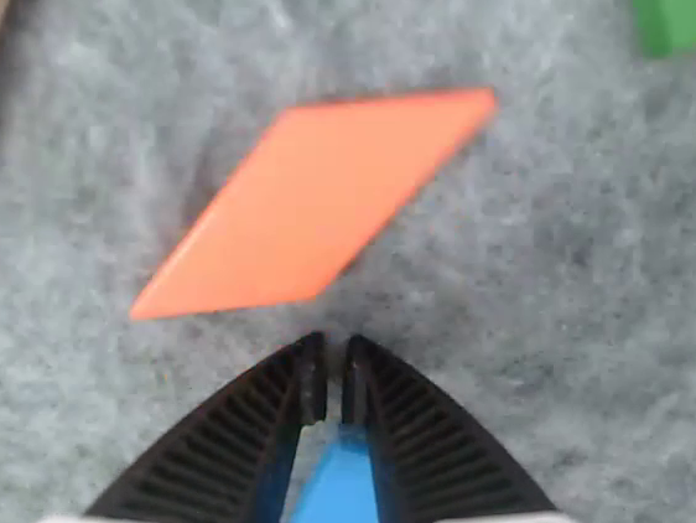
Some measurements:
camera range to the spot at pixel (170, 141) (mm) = 100
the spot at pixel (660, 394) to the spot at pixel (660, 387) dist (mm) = 2
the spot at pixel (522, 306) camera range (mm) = 112
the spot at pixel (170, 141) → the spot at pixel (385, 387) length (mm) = 59
